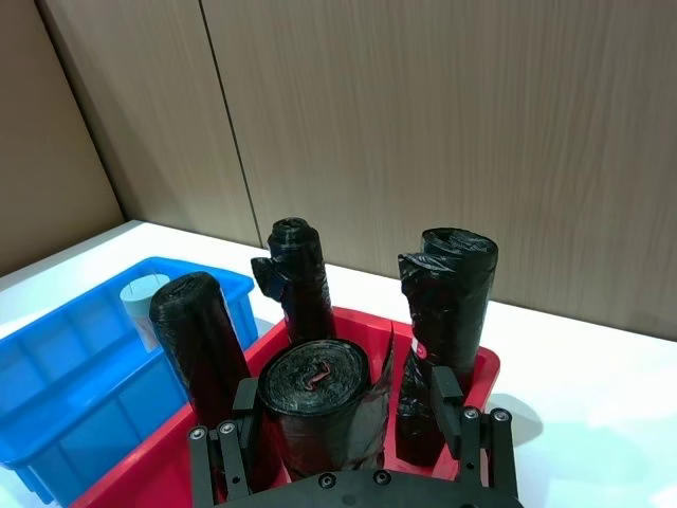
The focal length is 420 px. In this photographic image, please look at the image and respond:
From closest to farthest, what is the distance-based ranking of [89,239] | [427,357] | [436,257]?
[436,257]
[427,357]
[89,239]

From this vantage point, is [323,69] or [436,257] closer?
[436,257]

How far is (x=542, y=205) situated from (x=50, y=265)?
2.620 feet

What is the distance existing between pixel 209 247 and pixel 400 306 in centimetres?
37.2

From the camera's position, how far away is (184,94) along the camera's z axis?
61.4 centimetres

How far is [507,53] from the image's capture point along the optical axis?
0.348 meters

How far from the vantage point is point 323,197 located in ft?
1.796

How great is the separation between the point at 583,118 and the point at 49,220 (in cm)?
87.2

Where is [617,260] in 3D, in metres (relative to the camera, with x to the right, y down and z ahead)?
(0.253, 0.006, 0.373)

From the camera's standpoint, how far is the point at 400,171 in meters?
0.462

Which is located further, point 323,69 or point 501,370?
point 323,69

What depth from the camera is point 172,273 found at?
498 mm

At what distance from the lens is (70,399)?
0.415m

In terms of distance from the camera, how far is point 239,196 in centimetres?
64.8

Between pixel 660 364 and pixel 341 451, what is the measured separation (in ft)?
1.107

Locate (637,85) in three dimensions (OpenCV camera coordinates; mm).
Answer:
(225, -127, 308)

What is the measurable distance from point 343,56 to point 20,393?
47.2 cm

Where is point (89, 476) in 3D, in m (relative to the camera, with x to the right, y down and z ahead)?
(-0.186, 0.168, 0.311)

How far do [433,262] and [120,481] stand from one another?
0.225 m

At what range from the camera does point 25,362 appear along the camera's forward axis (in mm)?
410

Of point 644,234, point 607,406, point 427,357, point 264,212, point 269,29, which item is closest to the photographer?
point 427,357

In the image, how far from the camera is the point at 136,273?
503mm
